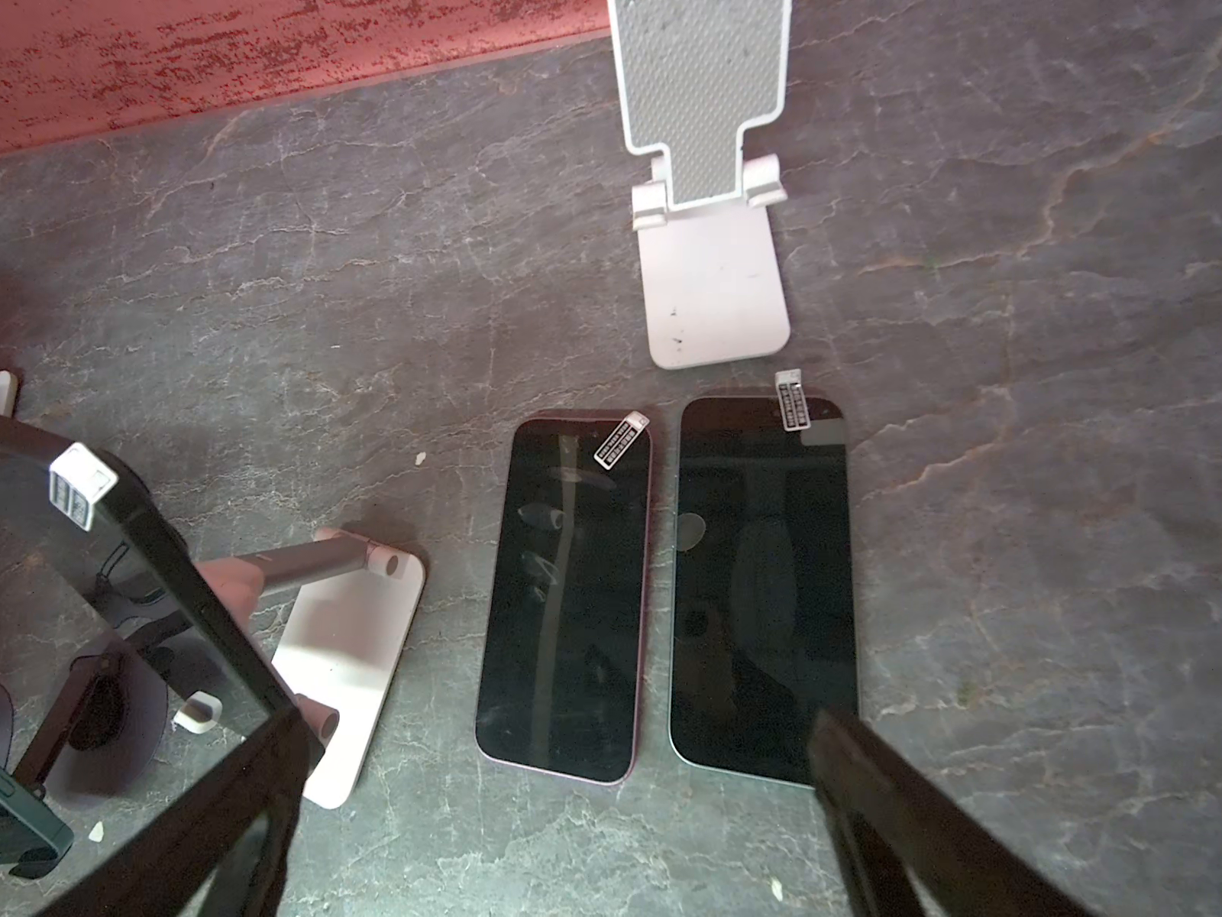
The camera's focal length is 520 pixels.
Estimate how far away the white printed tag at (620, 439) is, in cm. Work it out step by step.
True size ~ 3.0 cm
Edge pixels: (600, 464), (641, 414)
Size in the image = sqrt((641 - 600)**2 + (464 - 414)**2) = 65 px
Distance = focal length * true size / size in the image = 520 * 3.0 / 65 = 24.0 cm
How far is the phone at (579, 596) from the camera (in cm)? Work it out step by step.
True size ~ 7.0 cm
Edge pixels: (493, 591), (643, 601)
Size in the image = sqrt((643 - 493)**2 + (601 - 591)**2) = 150 px
Distance = focal length * true size / size in the image = 520 * 7.0 / 150 = 24.3 cm
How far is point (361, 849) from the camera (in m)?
0.230
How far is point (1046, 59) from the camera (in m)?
0.264
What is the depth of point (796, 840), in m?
0.194
